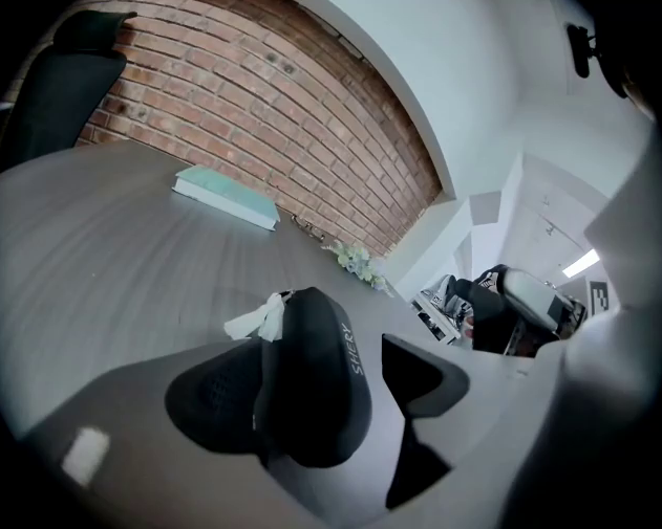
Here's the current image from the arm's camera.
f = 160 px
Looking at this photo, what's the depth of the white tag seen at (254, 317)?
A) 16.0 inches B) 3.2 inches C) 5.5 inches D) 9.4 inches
C)
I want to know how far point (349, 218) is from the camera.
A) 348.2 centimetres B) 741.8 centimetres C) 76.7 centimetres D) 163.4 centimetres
C)
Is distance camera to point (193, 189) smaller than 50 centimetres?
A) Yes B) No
A)
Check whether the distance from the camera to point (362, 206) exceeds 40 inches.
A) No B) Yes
A)
